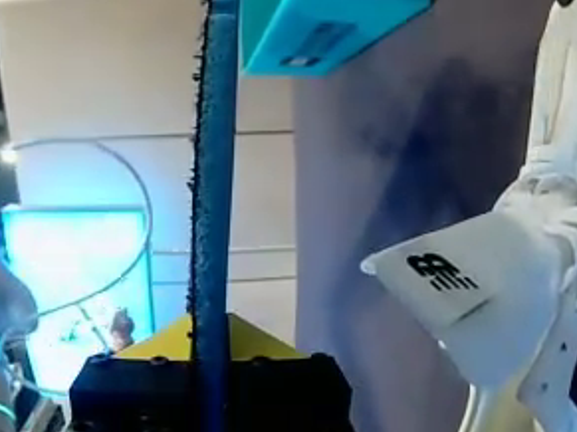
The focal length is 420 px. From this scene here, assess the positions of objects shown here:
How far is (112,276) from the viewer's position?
1.646 m

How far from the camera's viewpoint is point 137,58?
1.597 meters

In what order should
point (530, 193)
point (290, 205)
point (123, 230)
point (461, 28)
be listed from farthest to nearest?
point (290, 205) > point (123, 230) > point (461, 28) > point (530, 193)

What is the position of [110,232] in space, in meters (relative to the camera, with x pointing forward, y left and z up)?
(1.584, 0.716, -0.080)

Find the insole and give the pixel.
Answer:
(211, 213)

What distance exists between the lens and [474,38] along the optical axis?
305mm

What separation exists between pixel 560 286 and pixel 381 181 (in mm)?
393

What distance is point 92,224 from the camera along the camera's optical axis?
5.088ft

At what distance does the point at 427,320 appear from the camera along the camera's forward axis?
0.121 meters

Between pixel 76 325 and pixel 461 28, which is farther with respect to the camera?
pixel 76 325

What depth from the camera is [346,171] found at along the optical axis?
63.5 centimetres

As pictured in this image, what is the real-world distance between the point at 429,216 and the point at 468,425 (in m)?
0.245

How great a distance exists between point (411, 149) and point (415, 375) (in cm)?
25.2

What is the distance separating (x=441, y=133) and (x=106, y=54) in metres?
1.599

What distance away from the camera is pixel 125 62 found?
5.226 ft

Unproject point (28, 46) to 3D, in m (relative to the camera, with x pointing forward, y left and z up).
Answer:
(1.420, 1.094, 0.712)

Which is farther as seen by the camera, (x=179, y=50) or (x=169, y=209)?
(x=169, y=209)

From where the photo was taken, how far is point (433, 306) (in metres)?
0.122
